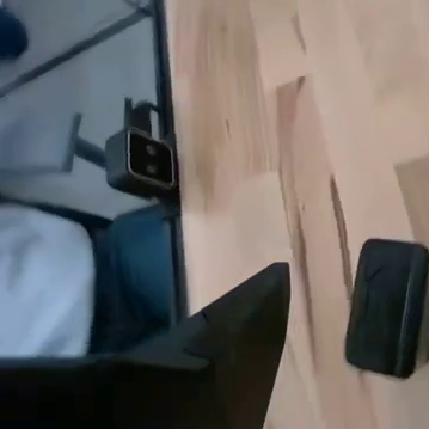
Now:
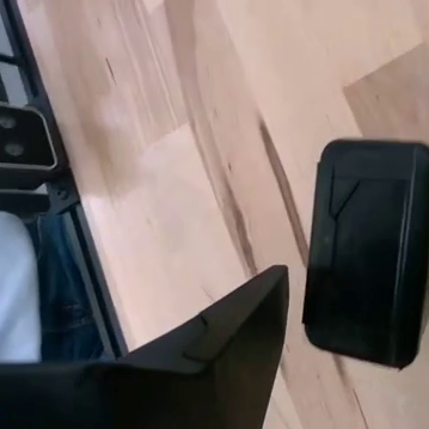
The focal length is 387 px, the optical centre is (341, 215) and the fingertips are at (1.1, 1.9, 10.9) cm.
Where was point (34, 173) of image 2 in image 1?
[158, 187]
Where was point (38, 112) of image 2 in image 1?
[169, 148]
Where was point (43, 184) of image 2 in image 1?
[155, 197]
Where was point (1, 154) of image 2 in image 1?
[144, 170]
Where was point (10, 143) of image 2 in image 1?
[150, 164]
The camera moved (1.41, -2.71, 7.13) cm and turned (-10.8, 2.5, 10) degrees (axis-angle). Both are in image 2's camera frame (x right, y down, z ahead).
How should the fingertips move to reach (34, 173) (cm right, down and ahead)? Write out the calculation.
Match in image 1: (158, 187)
Lens distortion: small
With the camera's turn undone = (158, 187) rotated by (10.8, -2.5, -10) degrees = (123, 147)
Disparity in x = 123 - 34 = 89 px
Pixels from centre = 123 - 341 = -218 px
Depth = (focal length * move right - pixels from centre * move ahead) / disparity = (387 * 1.41 - (-218) * 7.13) / 89 = (545.67 - (-1554.34)) / 89 = 2100.01 / 89 = 23.6 cm
Right of the camera ~ -19.0 cm
Down from the camera ~ -2.6 cm
From the fingertips = (right, down, depth) - fingertips = (-19.0, -2.6, 23.6) - (1.1, 1.9, 10.9) = (-20.1, -4.5, 12.7) cm
Between the fingers? no
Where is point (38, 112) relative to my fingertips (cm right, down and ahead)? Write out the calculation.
Match in image 1: (169, 148)
Lens distortion: small
With the camera's turn undone = (169, 148) rotated by (10.8, -2.5, -10) degrees = (124, 103)
Disparity in x = 124 - 38 = 86 px
Pixels from centre = 124 - 341 = -217 px
Depth = (focal length * move right - pixels from centre * move ahead) / disparity = (387 * 1.41 - (-217) * 7.13) / 86 = (545.67 - (-1547.21)) / 86 = 2092.88 / 86 = 24.3 cm
Right of the camera ~ -19.2 cm
Down from the camera ~ -6.6 cm
From the fingertips = (right, down, depth) - fingertips = (-19.2, -6.6, 24.3) - (1.1, 1.9, 10.9) = (-20.3, -8.5, 13.4) cm
Between the fingers? no
